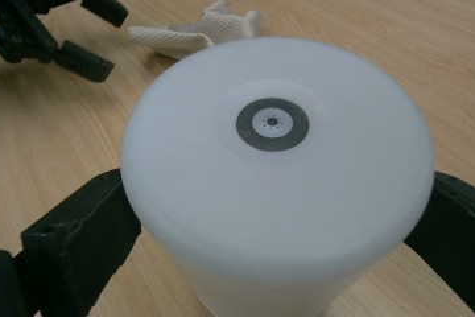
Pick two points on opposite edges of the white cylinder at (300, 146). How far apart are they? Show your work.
Real size ≈ 6.9 cm
Opposite edges: (166, 249), (390, 79)
Size in pixels = √((390 - 166)² + (249 - 79)²) = 281 px
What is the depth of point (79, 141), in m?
0.236
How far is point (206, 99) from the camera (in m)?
0.074
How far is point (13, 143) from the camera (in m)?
0.239
